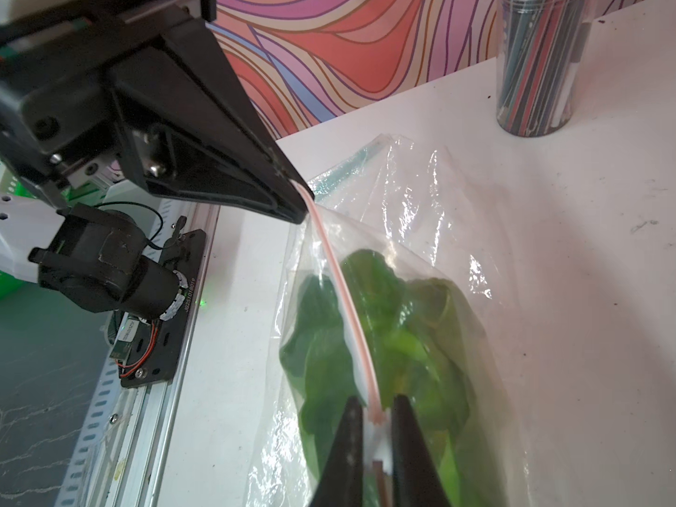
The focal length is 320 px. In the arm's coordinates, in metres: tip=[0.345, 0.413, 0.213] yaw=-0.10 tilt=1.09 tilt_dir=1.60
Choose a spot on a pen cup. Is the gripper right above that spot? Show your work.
Pen cup: at (544, 20)
Going straight down, the gripper lands at: (375, 414)
Error right in the image: about 0.141 m
Error up in the image: about 0.297 m
Image right, in the arm's axes = (cos(yaw), sin(yaw)) = (cos(-0.10), sin(-0.10)) = (0.995, -0.100)
Image up, in the arm's axes = (-sin(yaw), cos(yaw)) = (0.100, 0.995)
Move = error right * image right + error up * image up = 0.141 * (0.995, -0.100) + 0.297 * (0.100, 0.995) = (0.170, 0.281) m
New position = tip + move = (0.345, 0.413) + (0.170, 0.281) = (0.515, 0.694) m
Distance to move = sqrt(0.170^2 + 0.281^2) = 0.328 m
Lined up (within 0.02 m)? 0.328 >= 0.02, so no
